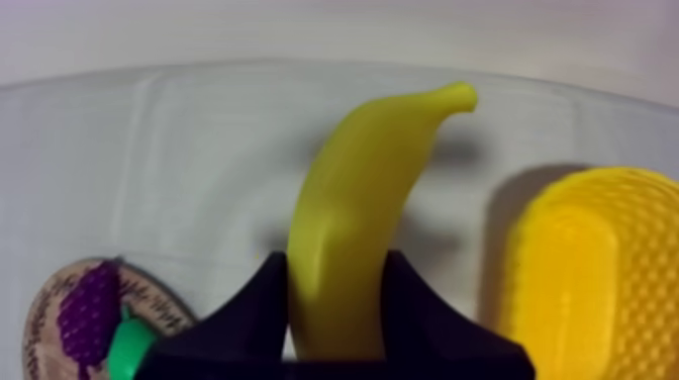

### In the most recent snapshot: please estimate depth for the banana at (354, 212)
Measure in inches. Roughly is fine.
5 inches

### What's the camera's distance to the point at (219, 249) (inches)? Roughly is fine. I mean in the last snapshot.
14 inches

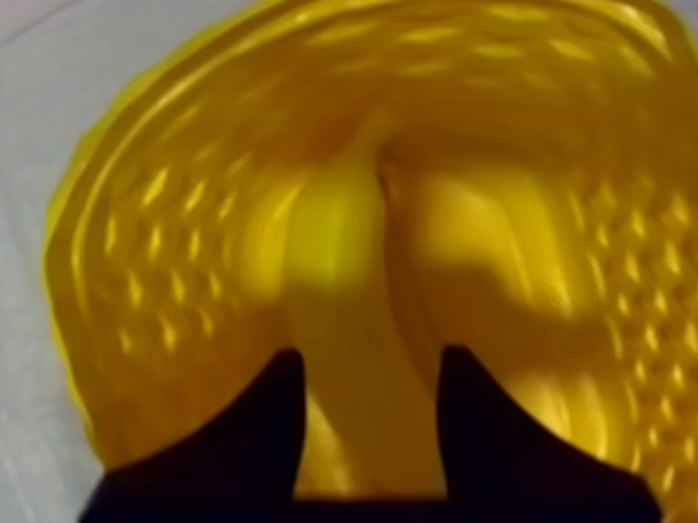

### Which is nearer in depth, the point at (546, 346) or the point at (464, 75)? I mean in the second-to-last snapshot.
the point at (546, 346)

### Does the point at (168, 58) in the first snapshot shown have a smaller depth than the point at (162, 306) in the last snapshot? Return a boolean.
false

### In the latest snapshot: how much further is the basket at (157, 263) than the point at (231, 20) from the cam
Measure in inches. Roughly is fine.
2 inches

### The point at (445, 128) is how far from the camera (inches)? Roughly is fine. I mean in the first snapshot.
14 inches

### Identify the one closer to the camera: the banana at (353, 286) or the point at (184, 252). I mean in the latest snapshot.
the point at (184, 252)

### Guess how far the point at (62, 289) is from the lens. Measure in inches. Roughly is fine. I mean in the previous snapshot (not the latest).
14 inches

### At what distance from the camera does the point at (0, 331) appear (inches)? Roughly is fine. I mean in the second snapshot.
9 inches

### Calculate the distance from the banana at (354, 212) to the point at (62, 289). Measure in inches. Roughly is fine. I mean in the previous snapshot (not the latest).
16 inches

